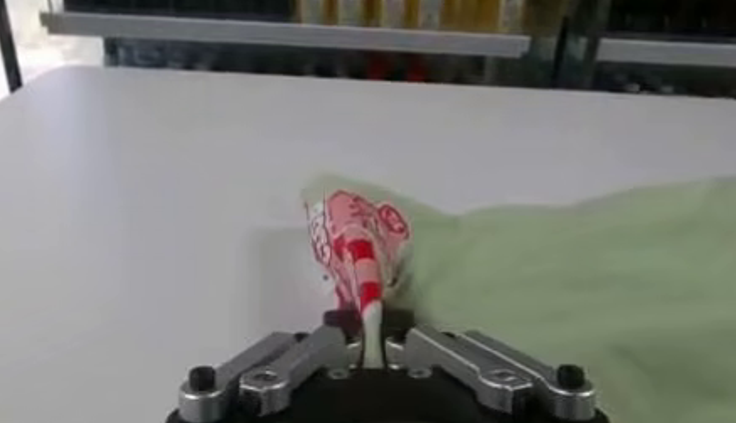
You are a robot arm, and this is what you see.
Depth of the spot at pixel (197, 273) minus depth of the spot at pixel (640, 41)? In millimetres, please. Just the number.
-769
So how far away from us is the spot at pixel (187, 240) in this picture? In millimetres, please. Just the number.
283
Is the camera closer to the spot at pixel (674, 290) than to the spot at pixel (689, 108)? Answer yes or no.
Yes
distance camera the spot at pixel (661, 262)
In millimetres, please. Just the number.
297
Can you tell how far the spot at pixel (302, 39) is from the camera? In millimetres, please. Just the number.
986
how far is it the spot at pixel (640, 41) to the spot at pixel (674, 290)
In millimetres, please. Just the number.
904
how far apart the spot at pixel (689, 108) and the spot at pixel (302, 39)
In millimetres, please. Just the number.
662
